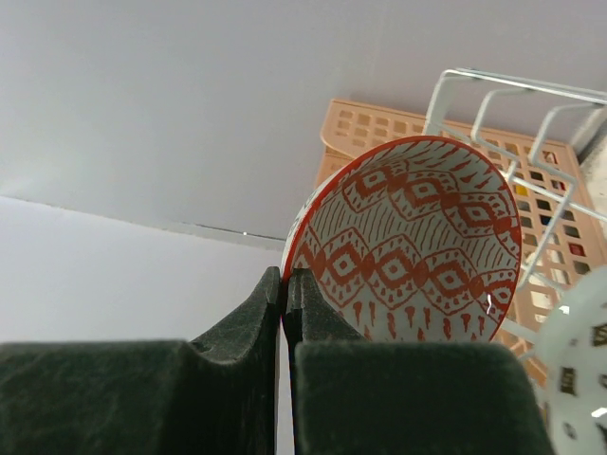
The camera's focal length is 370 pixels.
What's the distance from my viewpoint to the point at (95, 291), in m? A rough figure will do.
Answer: The camera is 0.62m from the point at (95, 291).
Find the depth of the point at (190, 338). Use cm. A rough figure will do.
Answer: The point at (190, 338) sits about 58cm away.
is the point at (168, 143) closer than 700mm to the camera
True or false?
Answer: true
